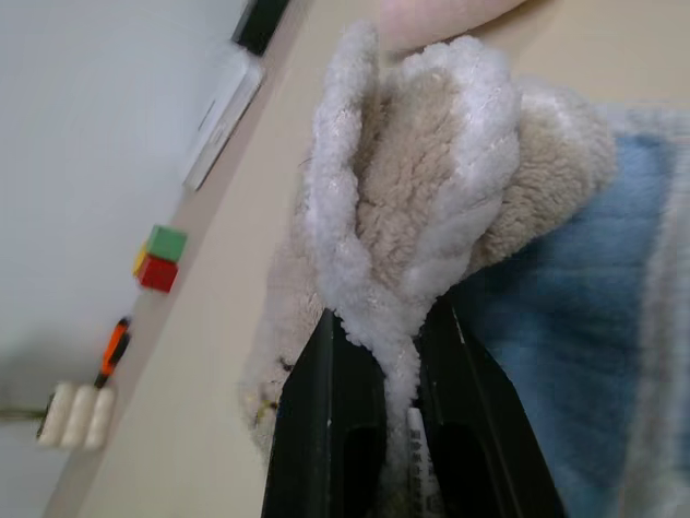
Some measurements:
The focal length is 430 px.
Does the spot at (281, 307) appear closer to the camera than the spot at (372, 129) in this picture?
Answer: no
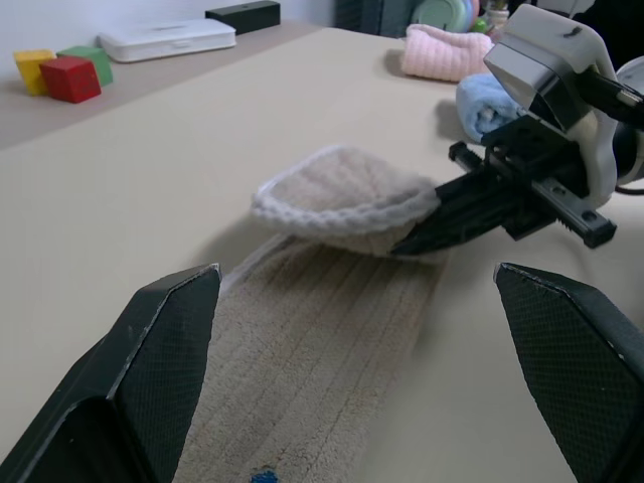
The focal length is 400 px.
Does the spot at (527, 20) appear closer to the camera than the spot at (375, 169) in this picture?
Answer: yes
